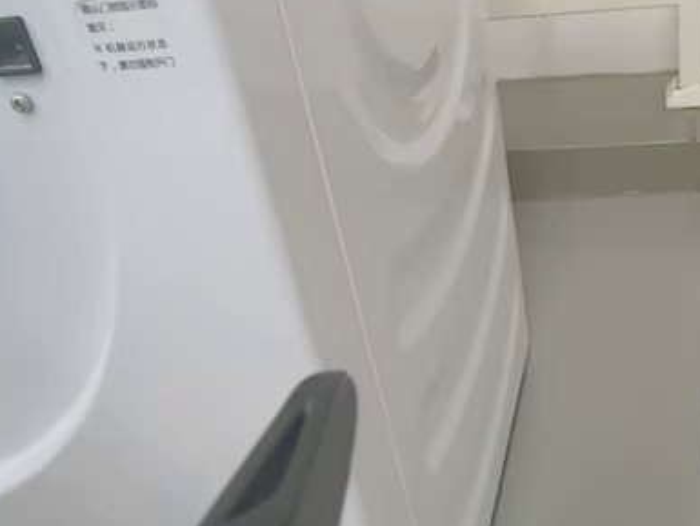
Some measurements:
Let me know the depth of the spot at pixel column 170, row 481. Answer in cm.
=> About 45.4 centimeters from the camera.
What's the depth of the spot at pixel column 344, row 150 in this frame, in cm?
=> About 42.0 centimeters from the camera.
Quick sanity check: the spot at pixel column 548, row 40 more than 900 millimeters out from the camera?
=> yes
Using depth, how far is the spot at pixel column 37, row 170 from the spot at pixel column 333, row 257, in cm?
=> Around 12.5 centimeters, point to point.
